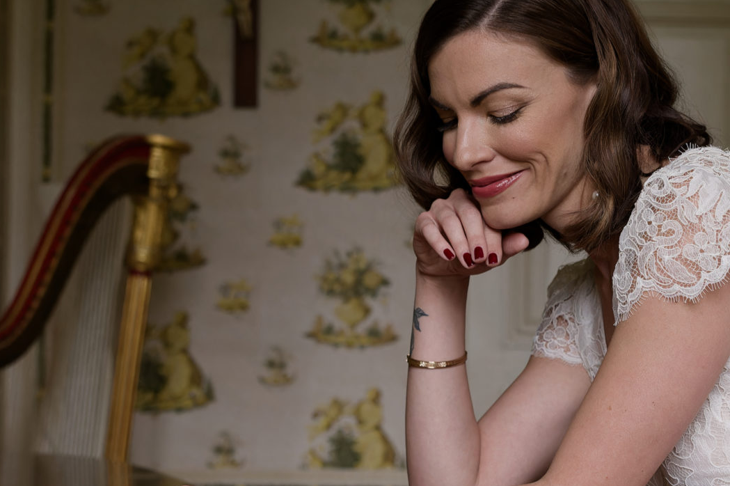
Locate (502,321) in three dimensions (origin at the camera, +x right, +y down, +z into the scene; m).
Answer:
(0.44, 0.25, 4.51)

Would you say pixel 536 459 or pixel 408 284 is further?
pixel 408 284

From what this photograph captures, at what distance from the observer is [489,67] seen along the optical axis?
1.52m

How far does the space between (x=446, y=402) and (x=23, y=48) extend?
3.21 m

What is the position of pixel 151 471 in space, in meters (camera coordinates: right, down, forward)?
(-0.34, 0.37, 2.34)

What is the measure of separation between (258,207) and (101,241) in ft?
3.38

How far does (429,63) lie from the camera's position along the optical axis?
159cm

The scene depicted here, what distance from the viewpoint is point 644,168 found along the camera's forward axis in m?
1.55

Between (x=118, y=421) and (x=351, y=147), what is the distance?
1534 mm

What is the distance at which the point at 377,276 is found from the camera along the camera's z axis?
456 centimetres

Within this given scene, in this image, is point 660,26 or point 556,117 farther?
point 660,26

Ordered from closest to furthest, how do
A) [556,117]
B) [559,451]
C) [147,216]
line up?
[559,451], [556,117], [147,216]

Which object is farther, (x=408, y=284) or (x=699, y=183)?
(x=408, y=284)

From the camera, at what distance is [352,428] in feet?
14.9

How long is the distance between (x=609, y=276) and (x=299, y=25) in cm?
303

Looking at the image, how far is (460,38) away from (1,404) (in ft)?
11.0

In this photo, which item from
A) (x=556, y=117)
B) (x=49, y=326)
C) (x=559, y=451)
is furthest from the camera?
(x=49, y=326)

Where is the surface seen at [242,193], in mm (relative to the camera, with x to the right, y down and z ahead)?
(-386, -158, 4619)

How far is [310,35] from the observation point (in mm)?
4620

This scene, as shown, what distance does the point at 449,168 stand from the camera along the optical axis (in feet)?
5.70

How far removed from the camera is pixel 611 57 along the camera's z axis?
5.00ft

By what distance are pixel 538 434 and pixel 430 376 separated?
0.17 m

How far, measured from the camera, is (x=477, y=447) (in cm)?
172
